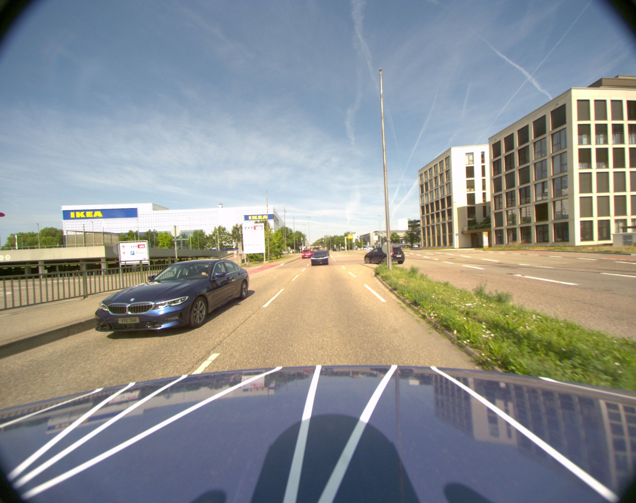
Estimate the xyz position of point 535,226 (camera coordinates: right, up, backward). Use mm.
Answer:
(37143, 4647, -38366)

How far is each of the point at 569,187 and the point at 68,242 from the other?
6735cm

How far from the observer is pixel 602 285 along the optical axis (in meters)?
8.06

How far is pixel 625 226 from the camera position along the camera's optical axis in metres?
29.5

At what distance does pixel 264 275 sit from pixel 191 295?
1244cm

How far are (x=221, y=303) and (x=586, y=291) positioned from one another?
1121cm

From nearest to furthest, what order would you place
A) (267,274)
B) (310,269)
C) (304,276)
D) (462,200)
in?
(304,276) < (267,274) < (310,269) < (462,200)

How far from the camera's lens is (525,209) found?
4265 cm

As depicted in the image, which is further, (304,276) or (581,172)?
(581,172)

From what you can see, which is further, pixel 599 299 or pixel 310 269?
pixel 310 269

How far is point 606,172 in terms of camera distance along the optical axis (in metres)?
33.1

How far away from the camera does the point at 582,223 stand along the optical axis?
3313cm

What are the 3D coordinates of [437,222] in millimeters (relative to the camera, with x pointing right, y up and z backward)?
(35232, 9530, -66765)

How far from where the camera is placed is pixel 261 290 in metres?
10.0

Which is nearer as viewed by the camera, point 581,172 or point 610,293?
point 610,293

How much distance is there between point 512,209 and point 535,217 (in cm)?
482

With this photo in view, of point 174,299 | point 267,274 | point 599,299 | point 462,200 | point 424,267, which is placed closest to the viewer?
point 174,299

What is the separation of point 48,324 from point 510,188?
2305 inches

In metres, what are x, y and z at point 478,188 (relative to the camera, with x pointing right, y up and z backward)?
(41.36, 17.01, -58.08)

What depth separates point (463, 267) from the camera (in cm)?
1554

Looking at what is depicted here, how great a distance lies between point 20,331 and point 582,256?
31.0 metres

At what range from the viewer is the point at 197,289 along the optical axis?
5163 millimetres

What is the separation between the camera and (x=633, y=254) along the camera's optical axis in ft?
55.3
